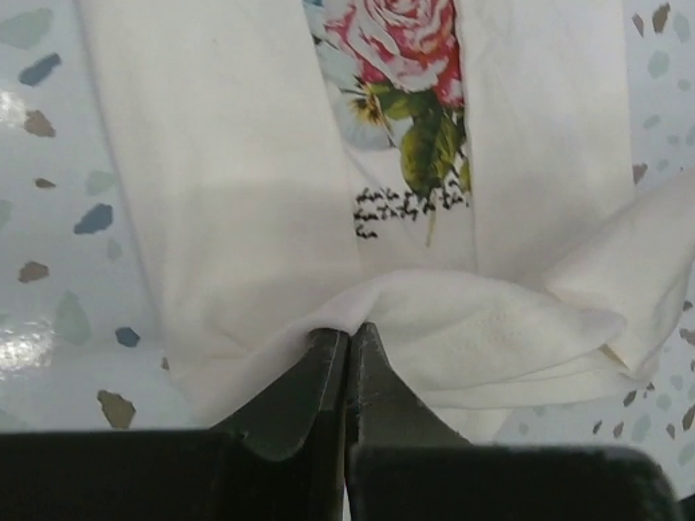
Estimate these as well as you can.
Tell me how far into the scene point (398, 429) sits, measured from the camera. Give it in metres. 0.076 m
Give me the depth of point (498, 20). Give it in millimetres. 257 mm
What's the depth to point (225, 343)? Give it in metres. 0.231 m
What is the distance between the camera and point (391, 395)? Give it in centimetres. 9.1 cm
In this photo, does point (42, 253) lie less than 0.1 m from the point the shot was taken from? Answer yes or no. no
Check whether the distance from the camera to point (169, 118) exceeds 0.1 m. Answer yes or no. yes
